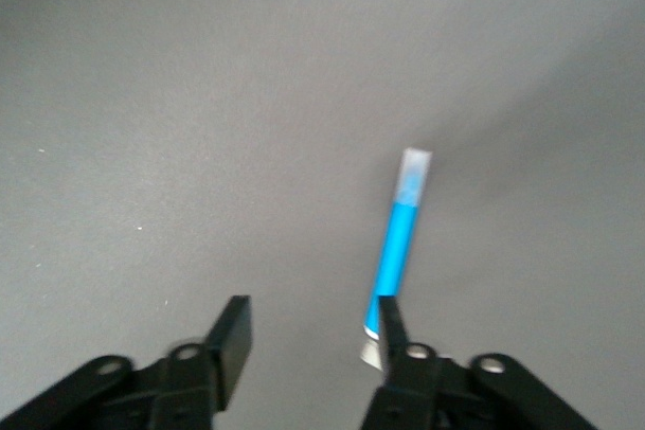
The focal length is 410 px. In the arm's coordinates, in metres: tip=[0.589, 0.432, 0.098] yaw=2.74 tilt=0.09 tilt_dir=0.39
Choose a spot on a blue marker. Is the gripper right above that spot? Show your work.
Blue marker: pixel (416, 160)
Going straight down, the gripper lands at: (323, 237)
Gap right in the picture: about 0.061 m
Gap up in the picture: about 0.052 m
Picture right, in the arm's axes = (cos(yaw), sin(yaw)) = (cos(2.74), sin(2.74)) = (-0.920, 0.391)
Picture up, in the arm's axes = (-sin(yaw), cos(yaw)) = (-0.391, -0.920)
Move = gap right * picture right + gap up * picture up = 0.061 * (-0.920, 0.391) + 0.052 * (-0.391, -0.920) = (-0.076, -0.024) m
Target = tip + move = (0.589, 0.432) + (-0.076, -0.024) = (0.513, 0.408) m
Distance to move = sqrt((-0.076)^2 + (-0.024)^2) = 0.080 m
Lined up (within 0.02 m)? 0.080 >= 0.02, so no
